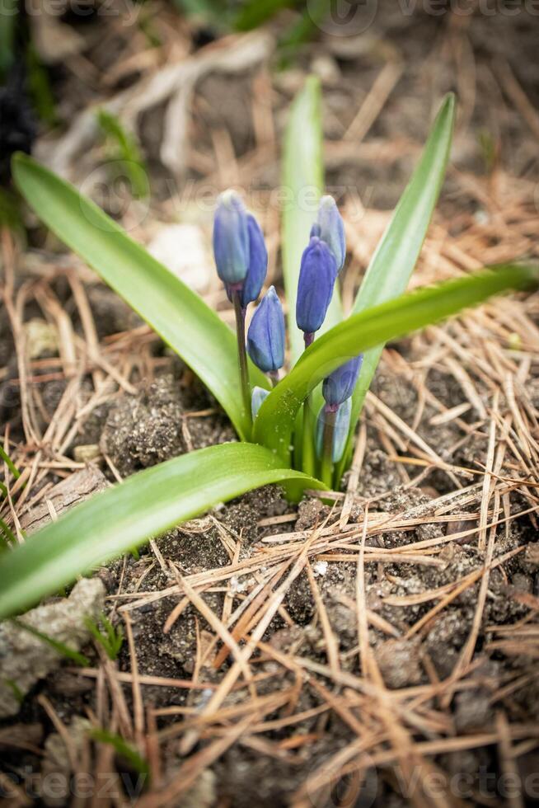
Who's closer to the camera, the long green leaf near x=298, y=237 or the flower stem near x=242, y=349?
flower stem
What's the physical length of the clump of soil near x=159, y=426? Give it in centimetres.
2.9
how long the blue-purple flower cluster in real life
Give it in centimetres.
5.8
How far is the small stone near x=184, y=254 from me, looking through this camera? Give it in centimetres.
24.8
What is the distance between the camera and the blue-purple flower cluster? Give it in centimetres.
17.0
